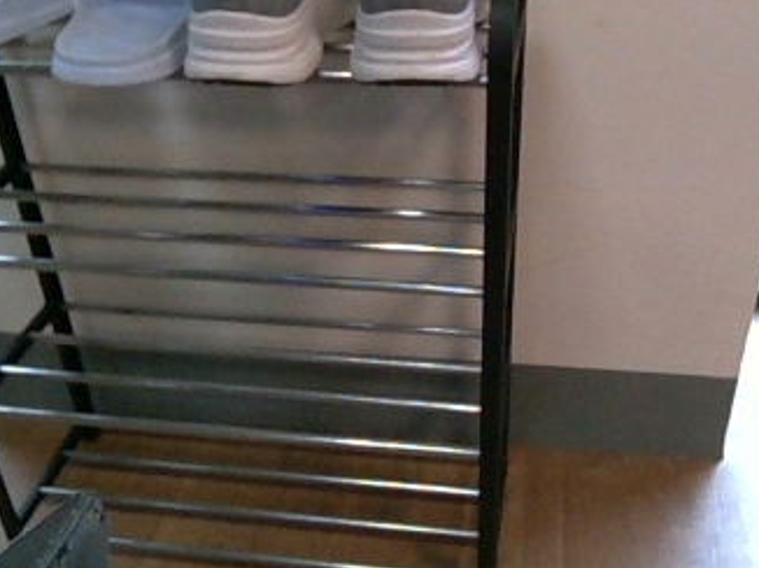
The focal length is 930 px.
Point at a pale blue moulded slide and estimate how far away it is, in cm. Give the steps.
Position in the image: (124, 38)
Opposite edges: (74, 7), (187, 23)
Size in the image = √((187 − 74)² + (23 − 7)²) = 114 px
Real size ≈ 8.3 cm
Depth = focal length × real size ÷ size in the image = 930 × 8.3 ÷ 114 = 67.7 cm
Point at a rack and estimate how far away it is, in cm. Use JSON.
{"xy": [259, 457], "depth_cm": 107.0}
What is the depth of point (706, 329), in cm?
96.5
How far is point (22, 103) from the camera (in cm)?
90.2
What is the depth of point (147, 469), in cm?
105.8
